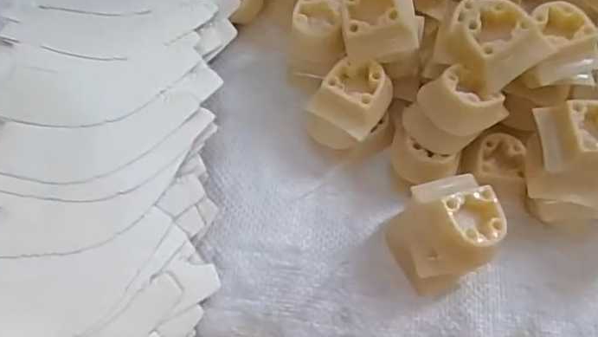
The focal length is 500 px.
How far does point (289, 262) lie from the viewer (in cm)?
27.0

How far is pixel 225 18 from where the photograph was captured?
0.33 metres

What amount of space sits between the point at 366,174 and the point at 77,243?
162 millimetres

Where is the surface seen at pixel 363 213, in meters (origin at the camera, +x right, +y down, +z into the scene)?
(0.037, 0.026, 0.290)

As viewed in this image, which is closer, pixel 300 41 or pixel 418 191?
pixel 418 191

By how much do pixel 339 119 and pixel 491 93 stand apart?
0.265 ft

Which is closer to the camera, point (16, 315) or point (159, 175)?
point (16, 315)

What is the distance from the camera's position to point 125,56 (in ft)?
0.95

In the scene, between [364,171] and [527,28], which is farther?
[364,171]

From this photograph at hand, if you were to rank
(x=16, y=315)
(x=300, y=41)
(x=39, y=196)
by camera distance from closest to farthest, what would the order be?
(x=16, y=315) → (x=39, y=196) → (x=300, y=41)

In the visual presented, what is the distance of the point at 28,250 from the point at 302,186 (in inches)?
5.70

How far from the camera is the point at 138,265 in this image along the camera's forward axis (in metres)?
0.25

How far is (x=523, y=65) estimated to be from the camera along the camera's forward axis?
0.26 metres

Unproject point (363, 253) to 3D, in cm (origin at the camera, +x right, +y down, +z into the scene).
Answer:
(3.5, 4.7, 27.8)

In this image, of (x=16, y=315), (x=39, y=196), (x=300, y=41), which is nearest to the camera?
(x=16, y=315)

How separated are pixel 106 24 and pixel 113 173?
99 mm

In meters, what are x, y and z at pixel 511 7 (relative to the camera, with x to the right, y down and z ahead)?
(0.109, -0.082, 0.256)

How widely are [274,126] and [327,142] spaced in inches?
1.36

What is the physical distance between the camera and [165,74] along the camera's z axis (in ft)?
0.96

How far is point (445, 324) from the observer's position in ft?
0.86

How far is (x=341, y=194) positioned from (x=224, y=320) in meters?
0.10

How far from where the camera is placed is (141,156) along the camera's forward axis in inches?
10.58

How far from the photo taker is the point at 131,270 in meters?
0.25
